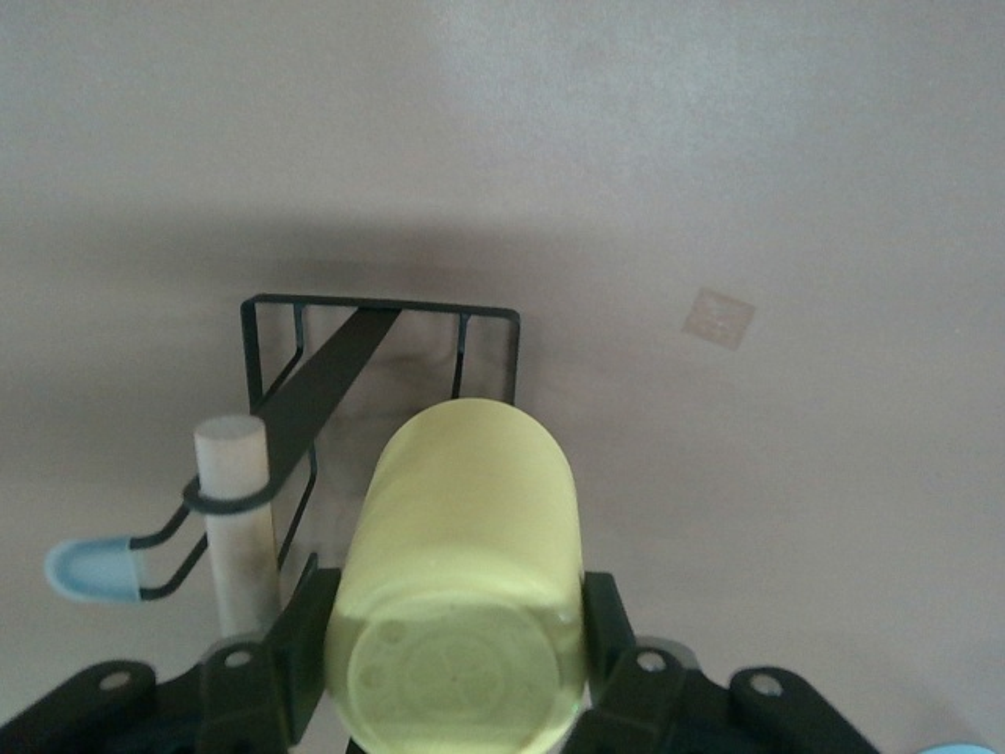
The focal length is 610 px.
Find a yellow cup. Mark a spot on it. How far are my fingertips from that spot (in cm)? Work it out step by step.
Where the fingertips would meet: pixel (466, 600), depth ≈ 16.4 cm
Yellow cup: pixel (456, 640), depth ≈ 12.7 cm
Ahead = object depth - fingertip depth = 12.7 - 16.4 = -3.7 cm
Right of the fingertips ≈ 0.0 cm
Down from the fingertips ≈ -0.5 cm
Distance = sqrt(ahead^2 + right^2 + down^2) = sqrt((-3.7)^2 + 0.0^2 + (-0.5)^2) = 3.7 cm
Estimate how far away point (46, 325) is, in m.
0.297
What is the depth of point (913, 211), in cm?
27.5
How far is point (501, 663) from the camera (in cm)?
12.8
